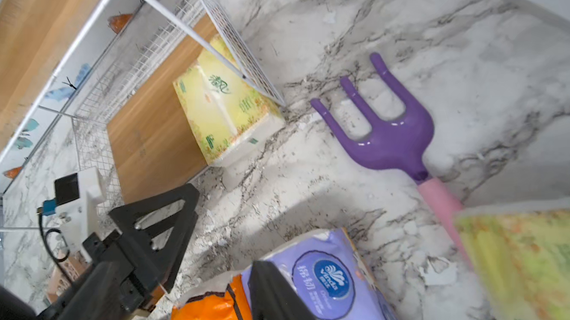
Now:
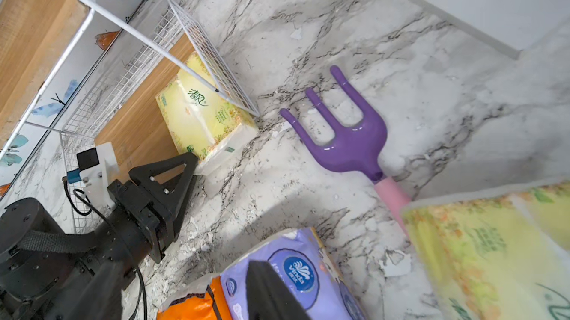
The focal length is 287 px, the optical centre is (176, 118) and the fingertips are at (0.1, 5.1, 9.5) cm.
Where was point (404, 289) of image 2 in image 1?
[448, 300]
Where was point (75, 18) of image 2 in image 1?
out of view
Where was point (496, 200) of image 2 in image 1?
out of view
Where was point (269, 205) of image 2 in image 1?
[293, 202]
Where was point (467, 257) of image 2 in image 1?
[546, 277]
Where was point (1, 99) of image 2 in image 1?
[13, 81]
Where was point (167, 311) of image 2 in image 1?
[183, 308]
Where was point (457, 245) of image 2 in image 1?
[534, 262]
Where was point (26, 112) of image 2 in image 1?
[39, 96]
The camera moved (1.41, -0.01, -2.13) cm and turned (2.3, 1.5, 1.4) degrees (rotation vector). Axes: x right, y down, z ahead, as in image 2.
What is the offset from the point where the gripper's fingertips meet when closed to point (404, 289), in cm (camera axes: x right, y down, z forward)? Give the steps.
Same point in image 1: (448, 300)
Lens distortion: small
With the camera's turn undone = (448, 300) rotated by (-2.3, -1.5, -1.4) degrees = (445, 305)
Shift in x = 445 - 404 = 41 px
Pixels from centre = 445 - 176 = 269 px
Depth = (focal length × move right - pixels from centre × move ahead) / shift = (287 × 1.41 - 269 × (-2.13)) / 41 = (404.67 - (-572.97)) / 41 = 977.64 / 41 = 23.8 cm
Right of the camera ≈ 18.9 cm
Down from the camera ≈ 13.2 cm
From the fingertips = (right, down, depth) - fingertips = (18.9, 13.2, 23.8) - (0.1, 5.1, 9.5) = (18.8, 8.1, 14.3) cm
Between the fingers? no
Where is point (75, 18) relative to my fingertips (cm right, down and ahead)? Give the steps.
Same point in image 1: out of view, so can't triangulate
Depth ≈ 19.5 cm
Right of the camera ≈ -6.9 cm
Down from the camera ≈ -6.4 cm
From the fingertips = (right, down, depth) - fingertips = (-6.9, -6.4, 19.5) - (0.1, 5.1, 9.5) = (-7.0, -11.5, 10.0) cm
Between the fingers? no
